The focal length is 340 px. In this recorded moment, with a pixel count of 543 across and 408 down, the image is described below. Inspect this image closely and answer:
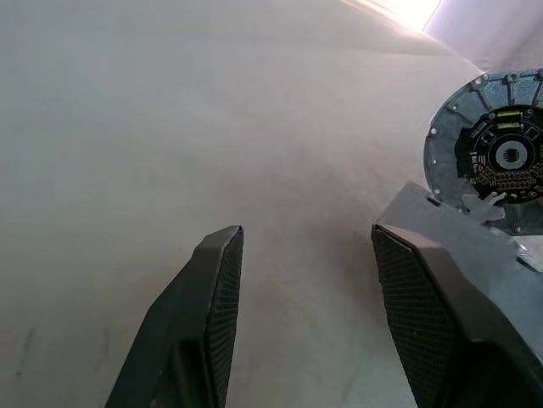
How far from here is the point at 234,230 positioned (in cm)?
9.4

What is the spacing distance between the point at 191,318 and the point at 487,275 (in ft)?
0.340

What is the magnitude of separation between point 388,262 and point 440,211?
49 mm

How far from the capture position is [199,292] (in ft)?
0.222

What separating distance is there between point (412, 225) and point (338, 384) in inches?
2.49

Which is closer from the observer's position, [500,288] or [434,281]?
[434,281]

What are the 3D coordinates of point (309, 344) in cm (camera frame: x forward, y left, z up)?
(12.0, -1.3, -5.0)

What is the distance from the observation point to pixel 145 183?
15.0 cm

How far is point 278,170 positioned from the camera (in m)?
0.190

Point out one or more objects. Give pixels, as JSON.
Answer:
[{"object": "lid", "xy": [488, 154]}]

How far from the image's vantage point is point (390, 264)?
0.088 m

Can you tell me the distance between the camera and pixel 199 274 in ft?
0.236

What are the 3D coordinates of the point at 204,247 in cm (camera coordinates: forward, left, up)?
(8.1, 1.6, -1.0)

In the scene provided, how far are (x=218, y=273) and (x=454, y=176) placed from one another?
0.120 meters

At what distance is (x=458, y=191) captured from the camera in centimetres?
14.4

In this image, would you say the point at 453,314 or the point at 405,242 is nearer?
the point at 453,314

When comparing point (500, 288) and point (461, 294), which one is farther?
point (500, 288)

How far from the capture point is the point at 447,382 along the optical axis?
6.1cm
